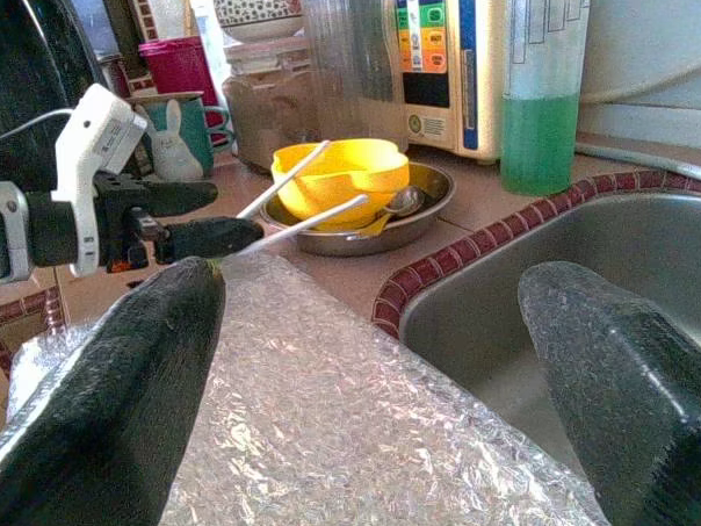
Looking at this photo, what's the depth of the surface at (541, 353)? Report lengths in cm. Just the number.
9.3
Looking at this photo, what's the depth of the surface at (608, 393)? Report lengths in cm. Just the number.
7.1
Looking at this photo, what's the depth of the surface at (467, 71)? Report lengths in cm. Just the number.
42.1
Looking at this photo, what's the depth of the surface at (387, 492)? Report lengths in cm. Just the number.
16.5
Looking at this photo, what's the depth of the surface at (452, 417)? Report lengths in cm. Just the number.
18.9
